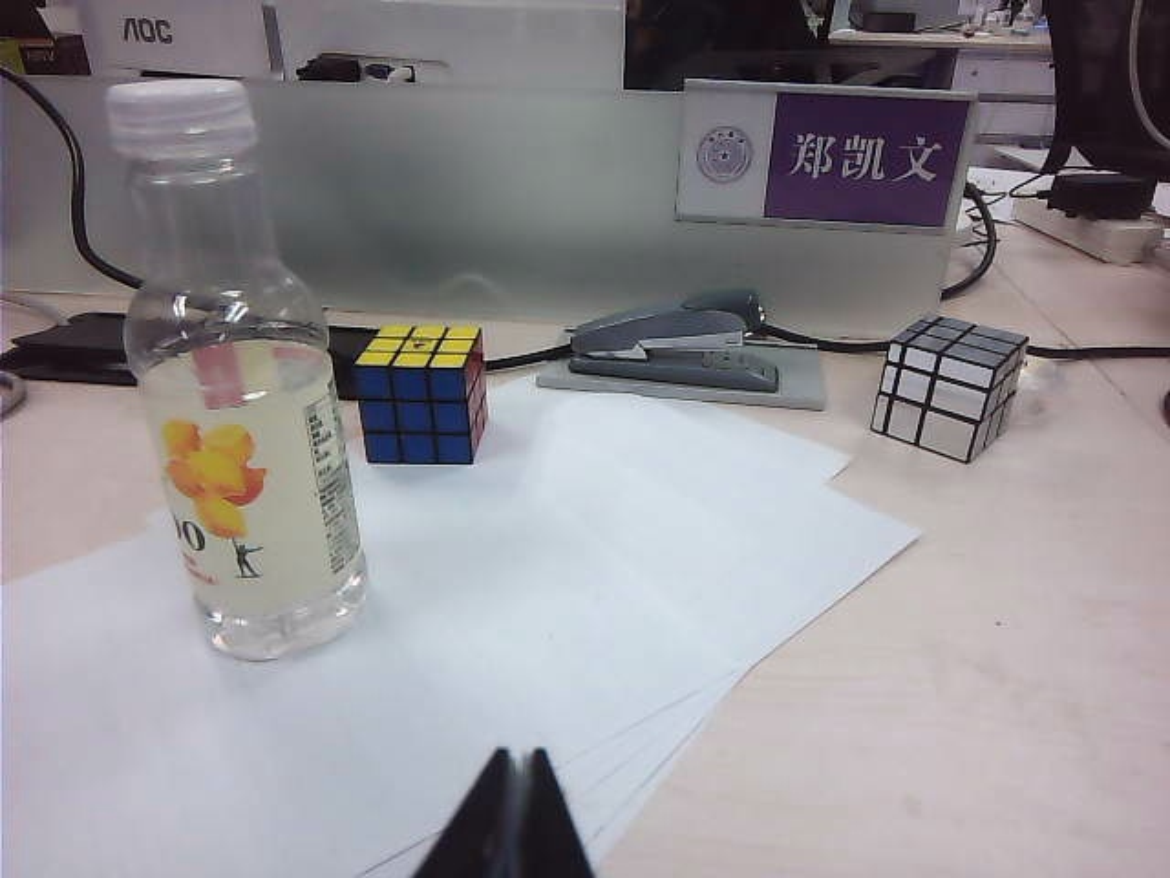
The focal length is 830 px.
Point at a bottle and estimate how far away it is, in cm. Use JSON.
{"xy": [240, 392], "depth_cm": 26.7}
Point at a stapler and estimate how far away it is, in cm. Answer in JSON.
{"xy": [677, 346], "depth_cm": 52.6}
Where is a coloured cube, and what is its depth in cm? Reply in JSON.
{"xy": [423, 388], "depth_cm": 42.4}
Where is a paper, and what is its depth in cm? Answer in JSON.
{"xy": [532, 606], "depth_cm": 34.5}
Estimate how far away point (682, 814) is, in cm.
26.1
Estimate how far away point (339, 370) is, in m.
0.528
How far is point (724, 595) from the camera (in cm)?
35.2
